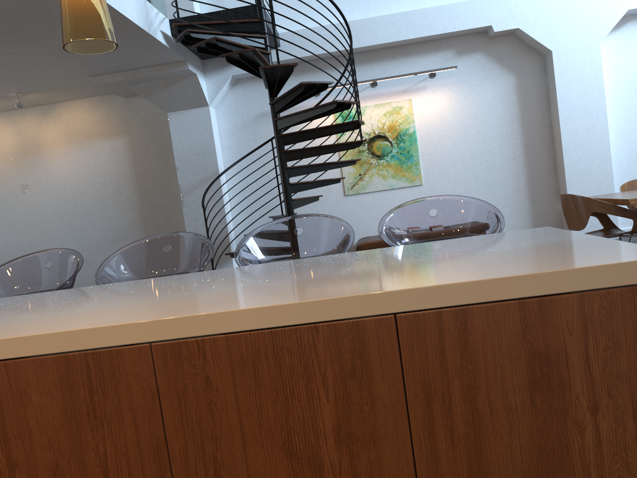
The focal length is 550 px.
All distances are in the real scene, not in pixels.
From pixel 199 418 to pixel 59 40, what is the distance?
17.7ft

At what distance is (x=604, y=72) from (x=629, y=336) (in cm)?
741

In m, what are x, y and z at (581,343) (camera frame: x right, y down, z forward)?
(0.56, 0.22, 1.18)

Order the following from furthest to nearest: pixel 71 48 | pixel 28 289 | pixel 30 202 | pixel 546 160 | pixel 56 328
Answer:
pixel 30 202
pixel 546 160
pixel 28 289
pixel 71 48
pixel 56 328

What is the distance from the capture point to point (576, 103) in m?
7.19

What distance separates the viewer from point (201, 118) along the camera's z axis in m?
7.63

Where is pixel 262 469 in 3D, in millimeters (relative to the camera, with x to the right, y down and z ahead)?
(-128, 529, 1266)

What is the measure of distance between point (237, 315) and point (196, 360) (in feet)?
0.47

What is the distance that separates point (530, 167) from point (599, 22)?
1981mm

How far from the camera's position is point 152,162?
8.05 m

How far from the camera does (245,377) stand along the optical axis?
4.10 feet

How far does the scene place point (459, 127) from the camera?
7.63 meters

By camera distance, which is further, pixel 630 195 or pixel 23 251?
pixel 23 251

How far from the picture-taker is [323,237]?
255 centimetres

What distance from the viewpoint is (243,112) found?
7873 mm

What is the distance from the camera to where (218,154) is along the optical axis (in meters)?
7.77

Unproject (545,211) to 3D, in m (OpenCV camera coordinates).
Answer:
(3.14, -0.37, 7.63)

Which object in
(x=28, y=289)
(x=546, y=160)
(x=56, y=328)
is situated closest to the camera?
(x=56, y=328)

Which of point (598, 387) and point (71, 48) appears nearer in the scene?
point (598, 387)

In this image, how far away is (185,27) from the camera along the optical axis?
6037 millimetres

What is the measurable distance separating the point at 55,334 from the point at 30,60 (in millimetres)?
5744

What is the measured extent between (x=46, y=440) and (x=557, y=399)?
1.17 m

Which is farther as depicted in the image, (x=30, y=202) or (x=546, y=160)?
(x=30, y=202)
